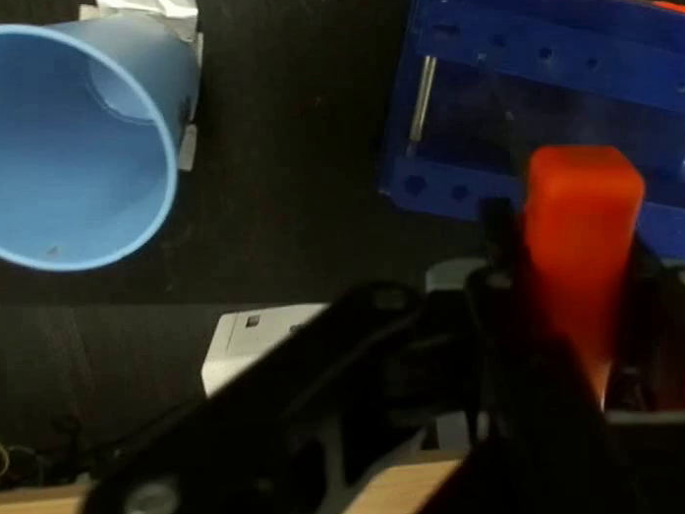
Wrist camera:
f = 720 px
Input: distance camera point (597, 194)
Reply in plain English.
Output: Roughly 130 millimetres from the viewpoint.
Input: How far does the blue cup @ (42, 149) sit from point (597, 194)? Reply in plain English.
Output: The distance is about 272 millimetres.
Input: Point (284, 387) is how far from the camera? Reply in plain English.
Output: Approximately 105 millimetres.
Input: What's the distance from my viewpoint to the blue cup @ (42, 149)? Reply in plain English.
Output: Roughly 333 millimetres.
Input: Which of these is closer to the viewer: point (226, 342) or point (262, 493)? Reply in plain English.
Output: Closer: point (262, 493)
Input: Find the distance between point (251, 37) and the camera. Reply in plain English.
Output: The depth is 372 millimetres.
Input: What's the z-distance of point (600, 6) from the camera? Reply in plain English.
Output: Roughly 313 millimetres from the viewpoint.
